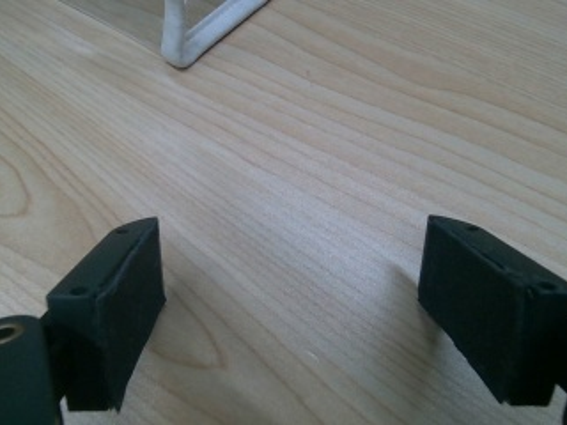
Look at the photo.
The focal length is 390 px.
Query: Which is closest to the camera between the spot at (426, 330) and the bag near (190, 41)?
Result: spot at (426, 330)
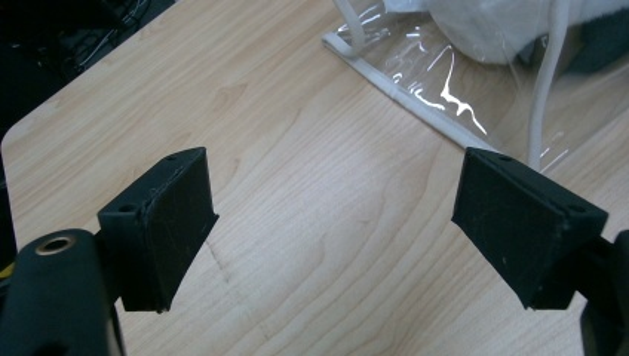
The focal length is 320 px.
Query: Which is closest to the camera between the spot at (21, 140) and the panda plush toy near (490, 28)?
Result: panda plush toy near (490, 28)
